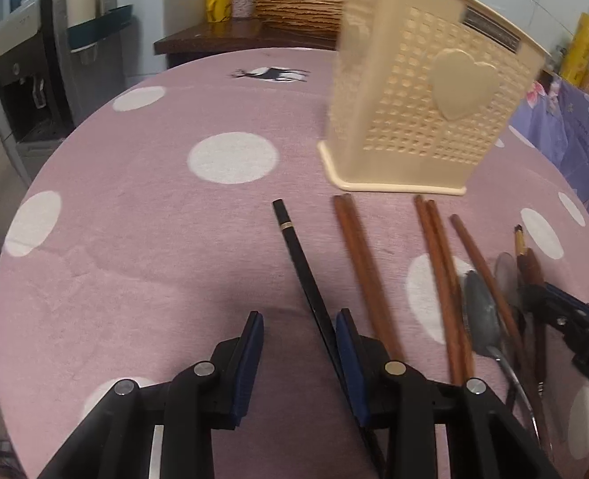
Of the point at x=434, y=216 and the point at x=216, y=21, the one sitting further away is the point at x=216, y=21.
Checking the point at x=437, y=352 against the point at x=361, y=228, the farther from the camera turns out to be the point at x=361, y=228.
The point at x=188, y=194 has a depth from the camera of 17.7 cm.
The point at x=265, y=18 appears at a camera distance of 52.2 cm.
